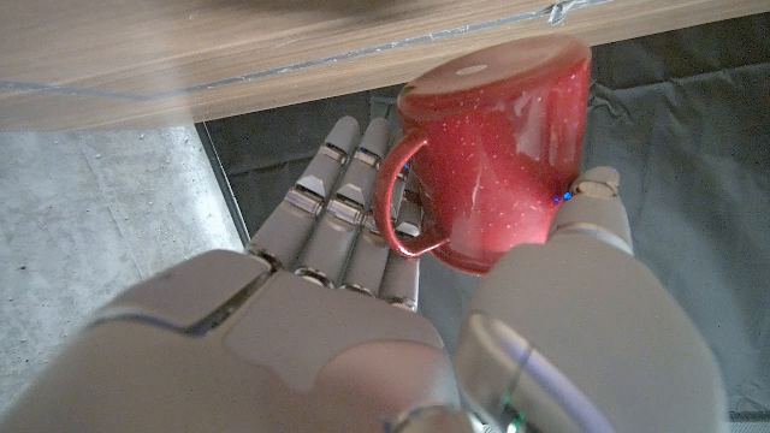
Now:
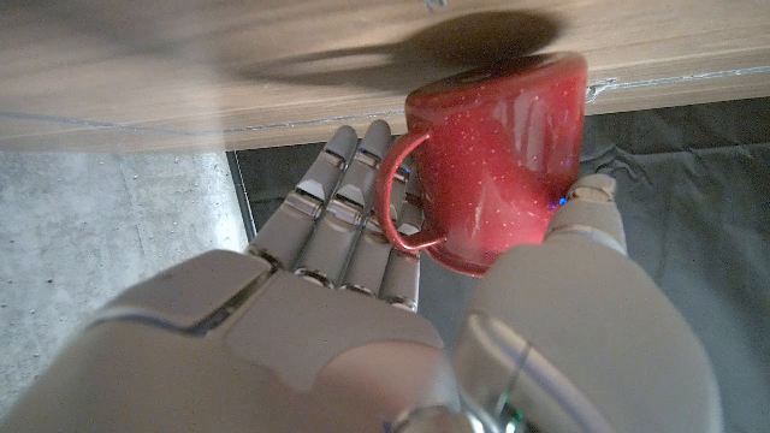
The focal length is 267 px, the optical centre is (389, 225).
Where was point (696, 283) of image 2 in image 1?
[674, 216]
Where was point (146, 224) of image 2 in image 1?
[118, 205]
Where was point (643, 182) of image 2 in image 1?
[623, 118]
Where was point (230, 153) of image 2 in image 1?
[199, 124]
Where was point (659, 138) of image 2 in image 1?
[640, 70]
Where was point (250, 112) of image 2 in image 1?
[194, 60]
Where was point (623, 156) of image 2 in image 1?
[604, 93]
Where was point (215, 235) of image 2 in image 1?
[197, 213]
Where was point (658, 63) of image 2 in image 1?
out of view
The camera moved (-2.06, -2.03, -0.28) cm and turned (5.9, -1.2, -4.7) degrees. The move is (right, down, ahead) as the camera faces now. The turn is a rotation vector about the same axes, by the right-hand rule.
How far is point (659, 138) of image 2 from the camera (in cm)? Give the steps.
Same point in image 1: (640, 70)
Lens distortion: small, but non-square pixels can throw off triangulation
Estimated depth ≈ 48.3 cm
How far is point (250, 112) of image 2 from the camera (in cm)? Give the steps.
Same point in image 1: (194, 60)
Lens distortion: small, but non-square pixels can throw off triangulation
Estimated depth ≈ 22.3 cm
